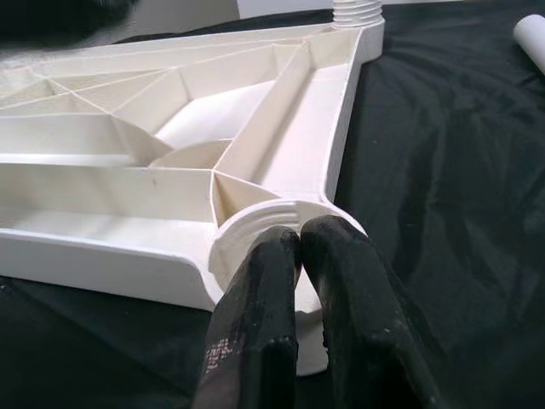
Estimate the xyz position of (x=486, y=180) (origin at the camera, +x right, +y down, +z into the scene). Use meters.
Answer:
(0.120, -0.011, 0.193)

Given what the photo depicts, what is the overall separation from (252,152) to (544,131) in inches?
7.52

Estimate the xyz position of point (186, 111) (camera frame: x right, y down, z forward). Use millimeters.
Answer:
(-85, -86, 334)

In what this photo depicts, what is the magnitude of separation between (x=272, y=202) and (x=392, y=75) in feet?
0.911

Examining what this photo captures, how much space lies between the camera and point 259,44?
340 millimetres

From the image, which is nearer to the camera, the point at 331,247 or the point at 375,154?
the point at 331,247

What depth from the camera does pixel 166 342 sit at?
0.138m

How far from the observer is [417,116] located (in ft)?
0.870

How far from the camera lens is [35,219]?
0.694 ft

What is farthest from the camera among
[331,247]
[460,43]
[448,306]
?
[460,43]

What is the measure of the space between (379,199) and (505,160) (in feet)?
0.275

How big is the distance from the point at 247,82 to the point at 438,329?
0.291m

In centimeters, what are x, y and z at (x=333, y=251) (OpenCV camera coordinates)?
(1.3, 1.1, 7.4)

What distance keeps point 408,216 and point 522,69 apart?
227 mm

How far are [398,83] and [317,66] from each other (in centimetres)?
8.5

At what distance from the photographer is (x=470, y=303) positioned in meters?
0.132

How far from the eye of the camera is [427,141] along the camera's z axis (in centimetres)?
23.3

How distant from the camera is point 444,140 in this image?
23.2 cm

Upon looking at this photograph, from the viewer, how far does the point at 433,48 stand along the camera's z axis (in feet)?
1.244

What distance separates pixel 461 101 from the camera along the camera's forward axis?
10.73 inches

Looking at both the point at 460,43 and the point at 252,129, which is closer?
the point at 252,129

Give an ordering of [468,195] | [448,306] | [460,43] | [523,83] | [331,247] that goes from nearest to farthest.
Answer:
[331,247]
[448,306]
[468,195]
[523,83]
[460,43]

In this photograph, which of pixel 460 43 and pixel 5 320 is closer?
pixel 5 320
